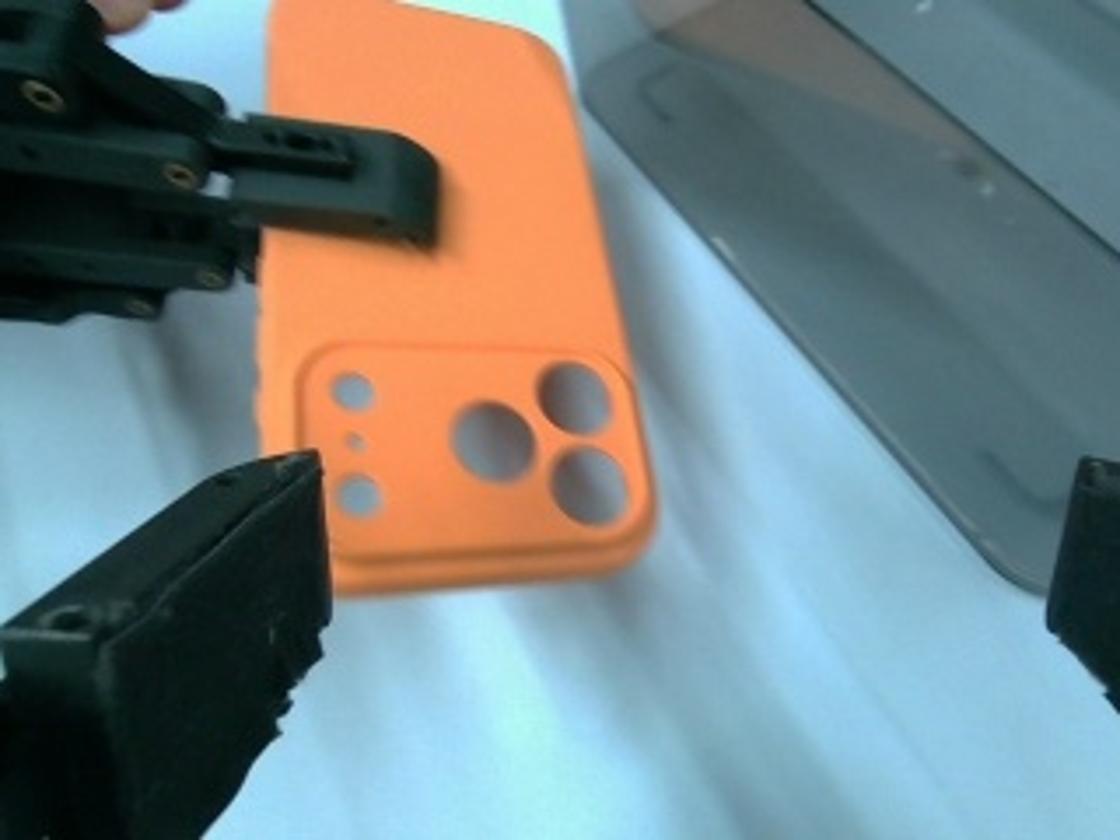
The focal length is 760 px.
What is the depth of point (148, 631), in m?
0.058
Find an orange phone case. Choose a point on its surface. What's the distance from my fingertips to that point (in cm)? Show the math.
Where the fingertips would meet: pixel (671, 464), depth ~ 11.2 cm
Orange phone case: pixel (446, 358), depth ~ 14.9 cm
Ahead = object depth - fingertip depth = 14.9 - 11.2 = 3.7 cm
Right of the fingertips ~ -4.1 cm
Down from the fingertips ~ -1.8 cm
Total distance = sqrt(ahead**2 + right**2 + down**2) = sqrt(3.7**2 + (-4.1)**2 + (-1.8)**2) = 5.8 cm
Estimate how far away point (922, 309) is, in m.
0.210
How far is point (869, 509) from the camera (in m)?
0.190
